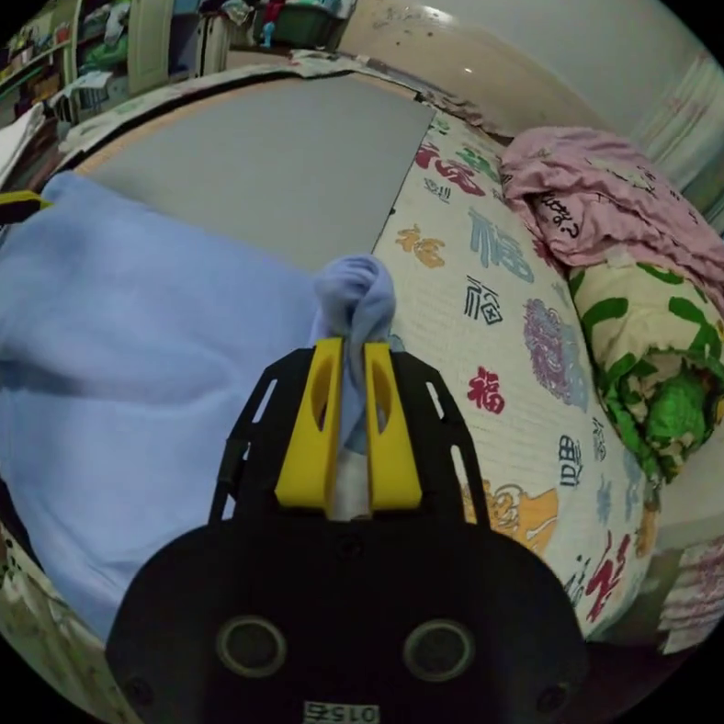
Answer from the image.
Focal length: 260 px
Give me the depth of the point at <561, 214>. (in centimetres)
43.3 centimeters
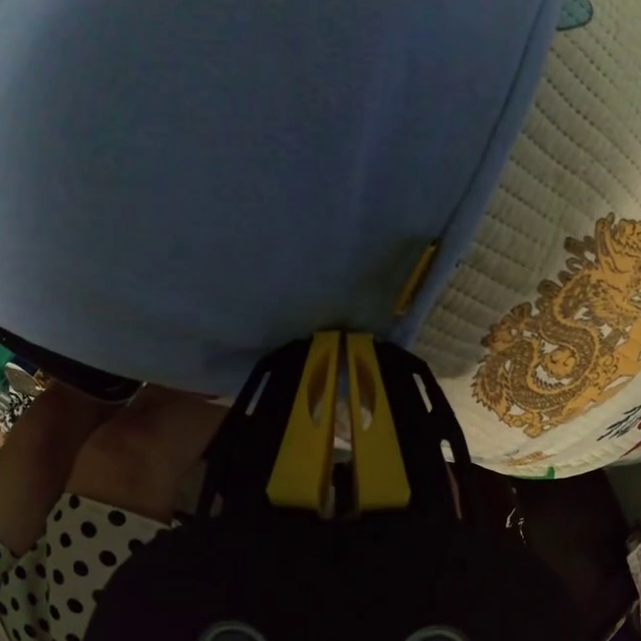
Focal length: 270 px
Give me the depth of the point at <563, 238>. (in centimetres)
9.9 centimeters
